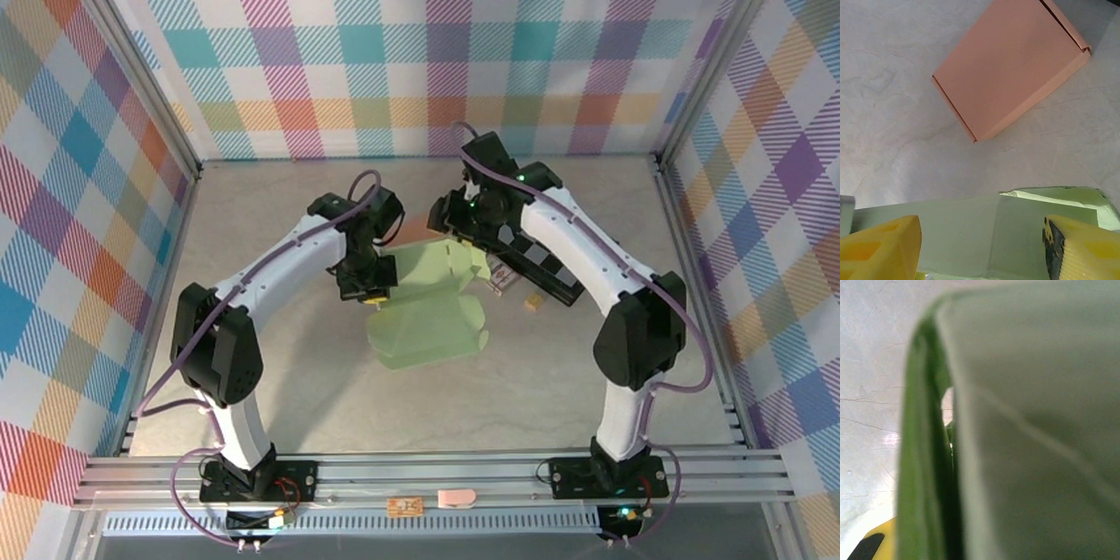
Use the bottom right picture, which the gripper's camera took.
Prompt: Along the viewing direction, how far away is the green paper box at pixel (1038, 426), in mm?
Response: About 181 mm.

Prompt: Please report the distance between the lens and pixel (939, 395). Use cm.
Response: The depth is 19.4 cm.

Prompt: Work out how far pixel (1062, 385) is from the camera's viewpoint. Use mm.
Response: It's 191 mm away.

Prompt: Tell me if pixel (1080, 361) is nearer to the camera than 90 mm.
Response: nope

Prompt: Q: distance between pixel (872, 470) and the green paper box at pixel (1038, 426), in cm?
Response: It's about 15.6 cm.

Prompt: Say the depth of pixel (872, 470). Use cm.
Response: Maybe 21.0 cm.

